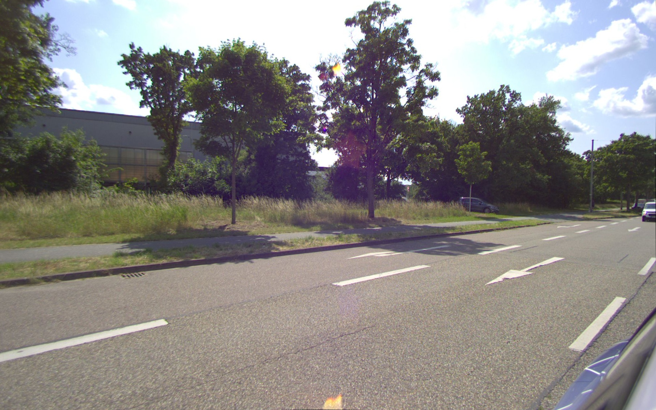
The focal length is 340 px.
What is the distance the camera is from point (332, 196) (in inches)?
1326

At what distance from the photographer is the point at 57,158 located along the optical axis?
23.1 meters

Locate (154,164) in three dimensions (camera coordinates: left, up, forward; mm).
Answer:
(15546, 3258, 31154)

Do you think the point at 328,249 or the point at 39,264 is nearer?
the point at 39,264

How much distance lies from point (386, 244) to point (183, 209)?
880 cm

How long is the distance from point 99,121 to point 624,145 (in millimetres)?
69442

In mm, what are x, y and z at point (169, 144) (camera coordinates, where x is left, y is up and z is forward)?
(12540, 4408, 27591)

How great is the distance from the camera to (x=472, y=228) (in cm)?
1821

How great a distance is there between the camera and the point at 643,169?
52822 millimetres

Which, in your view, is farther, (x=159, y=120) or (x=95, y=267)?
(x=159, y=120)

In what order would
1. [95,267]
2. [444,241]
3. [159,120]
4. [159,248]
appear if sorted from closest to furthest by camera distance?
[95,267], [159,248], [444,241], [159,120]

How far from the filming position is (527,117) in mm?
41616

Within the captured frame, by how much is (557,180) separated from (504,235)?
4367cm

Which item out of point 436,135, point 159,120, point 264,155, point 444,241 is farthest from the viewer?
point 436,135

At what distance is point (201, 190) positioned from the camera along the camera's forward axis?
25.6 m

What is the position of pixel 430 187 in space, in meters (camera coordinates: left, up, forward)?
(-14.13, 1.80, 44.86)

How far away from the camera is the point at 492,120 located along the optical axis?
42.5m

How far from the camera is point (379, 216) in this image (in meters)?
23.0

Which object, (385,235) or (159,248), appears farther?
(385,235)

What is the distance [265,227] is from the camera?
47.6ft

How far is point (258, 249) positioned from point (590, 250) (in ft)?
34.2

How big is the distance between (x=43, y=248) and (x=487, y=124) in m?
48.9

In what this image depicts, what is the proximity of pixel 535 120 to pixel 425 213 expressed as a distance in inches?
1074
